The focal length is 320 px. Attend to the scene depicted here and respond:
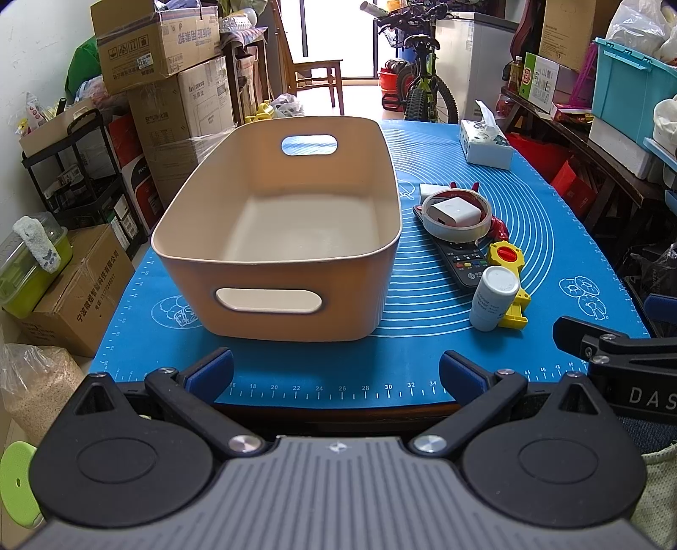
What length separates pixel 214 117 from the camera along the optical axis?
1.08 meters

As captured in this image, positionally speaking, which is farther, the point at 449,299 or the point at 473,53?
the point at 473,53

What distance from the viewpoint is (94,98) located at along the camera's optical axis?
77.4 centimetres

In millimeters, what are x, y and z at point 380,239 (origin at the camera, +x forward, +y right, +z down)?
(368, 48, -43)

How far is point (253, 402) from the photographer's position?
248 millimetres

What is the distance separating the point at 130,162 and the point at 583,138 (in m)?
1.61

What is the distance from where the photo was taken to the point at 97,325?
0.78m

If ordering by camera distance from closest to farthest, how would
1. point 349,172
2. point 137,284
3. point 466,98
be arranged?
1. point 137,284
2. point 349,172
3. point 466,98

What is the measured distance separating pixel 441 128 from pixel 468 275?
0.53 metres

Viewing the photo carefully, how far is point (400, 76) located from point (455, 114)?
43.9 cm

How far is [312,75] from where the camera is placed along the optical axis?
87.18 inches

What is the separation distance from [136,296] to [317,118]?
33.8 cm

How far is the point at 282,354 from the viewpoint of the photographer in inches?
11.10

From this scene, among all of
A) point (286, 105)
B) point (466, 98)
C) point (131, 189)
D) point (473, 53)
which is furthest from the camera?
point (286, 105)

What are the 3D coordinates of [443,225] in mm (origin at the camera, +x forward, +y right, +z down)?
(345, 119, -58)

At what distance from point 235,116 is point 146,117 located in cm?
49.5

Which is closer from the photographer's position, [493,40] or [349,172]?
[349,172]

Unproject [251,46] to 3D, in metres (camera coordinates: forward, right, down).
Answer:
(1.554, -0.551, -1.451)

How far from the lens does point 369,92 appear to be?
2.63 meters

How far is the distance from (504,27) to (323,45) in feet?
7.12

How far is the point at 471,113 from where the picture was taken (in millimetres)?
1443

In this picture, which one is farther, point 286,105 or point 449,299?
point 286,105

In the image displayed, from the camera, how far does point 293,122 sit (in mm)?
407
